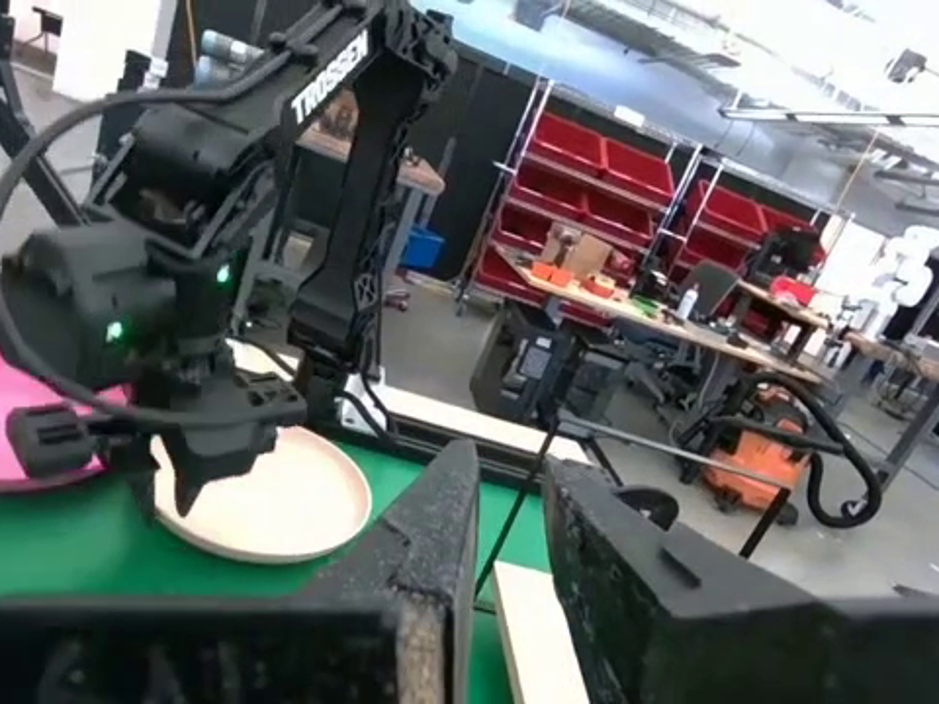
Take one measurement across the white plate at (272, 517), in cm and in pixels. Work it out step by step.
Physical size ≈ 16.9 cm
Opposite edges: (157, 506), (368, 488)
Apparent size = sqrt((368 - 157)^2 + (506 - 488)^2) = 212 px
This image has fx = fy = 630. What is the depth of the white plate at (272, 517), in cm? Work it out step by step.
Depth = focal length * physical size / apparent size = 630 * 16.9 / 212 = 50.2 cm
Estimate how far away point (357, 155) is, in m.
0.559
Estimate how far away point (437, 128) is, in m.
3.761
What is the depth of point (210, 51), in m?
2.298
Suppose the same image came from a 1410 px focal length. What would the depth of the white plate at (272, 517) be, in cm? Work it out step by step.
Depth = focal length * physical size / apparent size = 1410 * 16.9 / 212 = 112.4 cm
